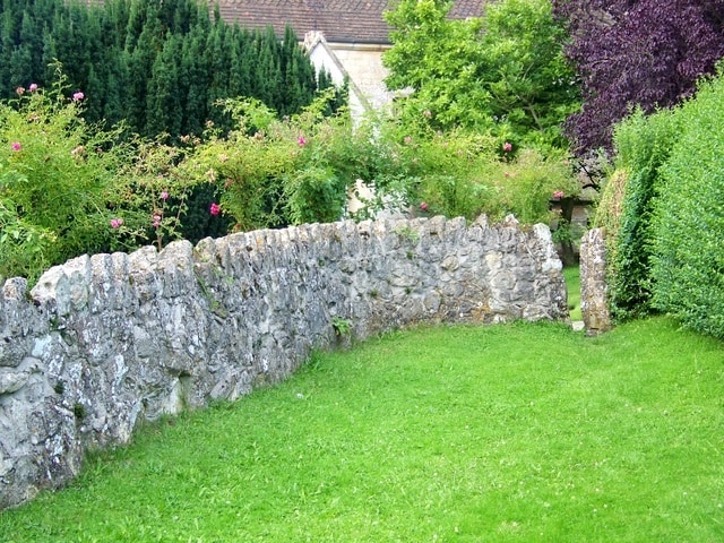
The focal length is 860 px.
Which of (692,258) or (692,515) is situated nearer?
(692,515)

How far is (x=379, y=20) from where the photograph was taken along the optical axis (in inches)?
1004

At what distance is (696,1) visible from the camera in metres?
15.6

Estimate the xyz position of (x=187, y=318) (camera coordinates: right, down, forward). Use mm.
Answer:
(-1533, 412, 7535)

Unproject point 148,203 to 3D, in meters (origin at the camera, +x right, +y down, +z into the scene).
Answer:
(-2.98, -0.96, 12.02)

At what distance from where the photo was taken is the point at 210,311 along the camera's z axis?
7.96 metres

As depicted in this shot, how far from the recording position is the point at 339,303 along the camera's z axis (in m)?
11.0

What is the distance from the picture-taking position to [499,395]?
8.74 meters

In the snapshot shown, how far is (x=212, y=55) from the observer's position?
15469mm

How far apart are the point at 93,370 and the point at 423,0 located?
1758 centimetres

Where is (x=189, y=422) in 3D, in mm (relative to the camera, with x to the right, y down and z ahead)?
(-1457, 1276, 7258)

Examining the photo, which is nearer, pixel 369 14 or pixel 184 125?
pixel 184 125

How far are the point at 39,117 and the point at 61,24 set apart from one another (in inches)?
203

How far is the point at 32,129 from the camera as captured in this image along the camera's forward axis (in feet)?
29.9

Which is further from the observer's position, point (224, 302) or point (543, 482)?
point (224, 302)

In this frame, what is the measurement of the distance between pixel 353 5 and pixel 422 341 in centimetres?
1702

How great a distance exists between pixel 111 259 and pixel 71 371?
3.60 ft

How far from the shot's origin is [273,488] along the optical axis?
6102mm

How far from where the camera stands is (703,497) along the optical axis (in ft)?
20.0

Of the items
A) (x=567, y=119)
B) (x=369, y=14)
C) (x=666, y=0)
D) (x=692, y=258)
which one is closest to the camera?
(x=692, y=258)

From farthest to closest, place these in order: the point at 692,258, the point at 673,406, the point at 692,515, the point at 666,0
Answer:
the point at 666,0, the point at 692,258, the point at 673,406, the point at 692,515

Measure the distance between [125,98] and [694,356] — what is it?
985 centimetres

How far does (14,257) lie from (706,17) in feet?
43.4
